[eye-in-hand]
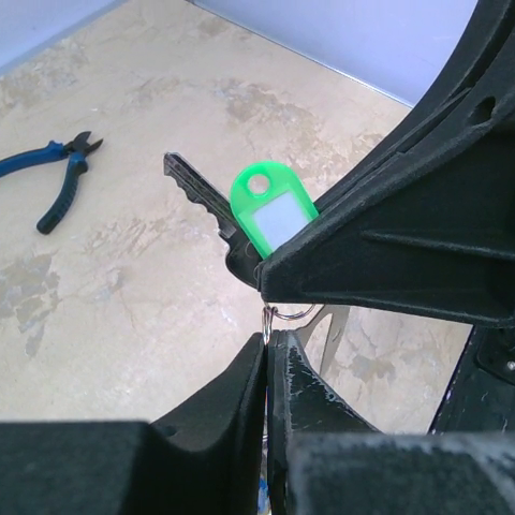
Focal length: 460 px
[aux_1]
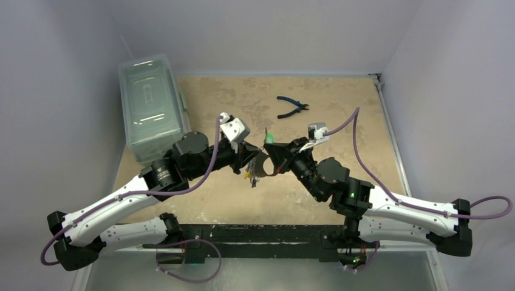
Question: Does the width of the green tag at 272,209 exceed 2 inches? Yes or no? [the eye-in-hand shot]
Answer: No.

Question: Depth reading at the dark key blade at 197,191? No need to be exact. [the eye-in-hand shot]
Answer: Approximately 5 inches.

